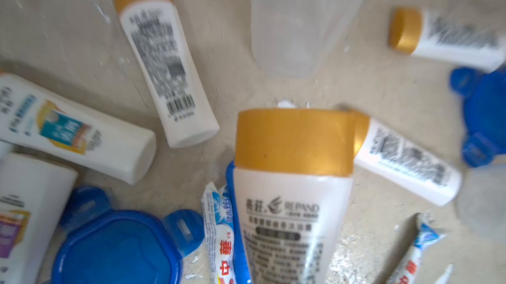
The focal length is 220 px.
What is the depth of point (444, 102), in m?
0.230
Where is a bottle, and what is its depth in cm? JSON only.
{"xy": [146, 9], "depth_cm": 15.9}
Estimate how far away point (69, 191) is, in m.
0.157
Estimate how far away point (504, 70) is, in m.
0.243
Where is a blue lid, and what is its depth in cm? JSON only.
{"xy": [499, 118], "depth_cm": 23.4}
